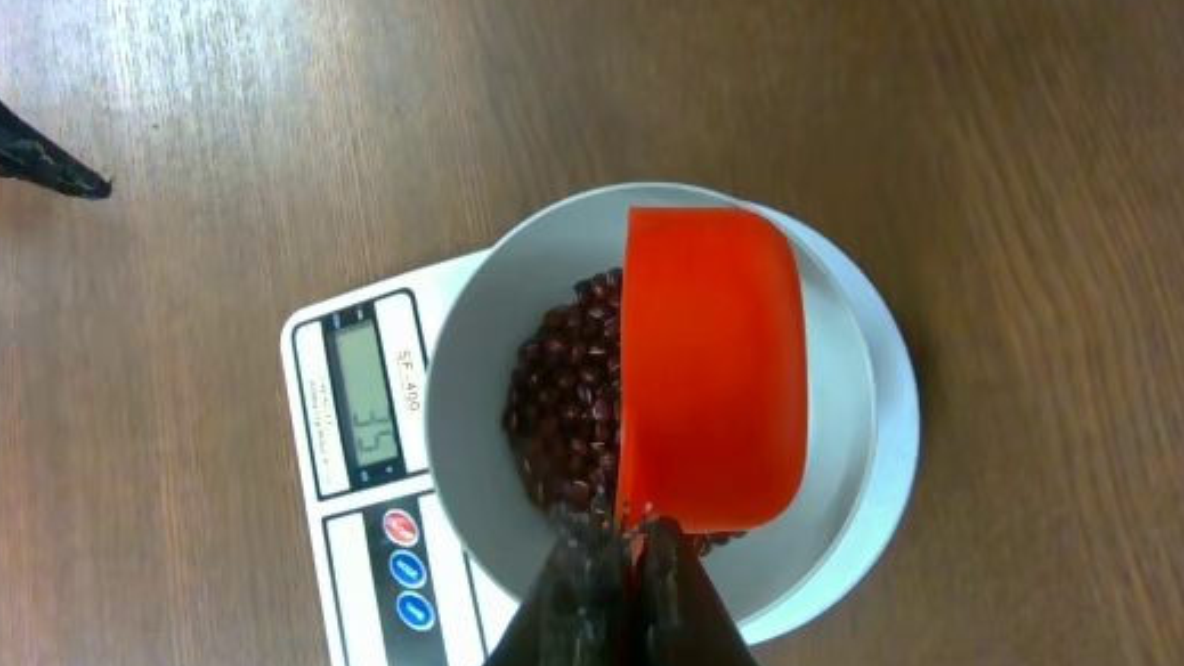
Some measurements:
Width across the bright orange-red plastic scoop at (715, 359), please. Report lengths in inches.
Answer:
1.2 inches.
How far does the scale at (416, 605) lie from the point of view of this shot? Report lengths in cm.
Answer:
25.9 centimetres.
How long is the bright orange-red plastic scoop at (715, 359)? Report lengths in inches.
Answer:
2.2 inches.
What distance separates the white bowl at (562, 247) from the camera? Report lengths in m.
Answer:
0.224 metres.
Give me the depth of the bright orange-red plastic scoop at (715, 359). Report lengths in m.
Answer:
0.116 metres.
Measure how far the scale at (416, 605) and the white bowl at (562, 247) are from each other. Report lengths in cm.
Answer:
14.0 centimetres.
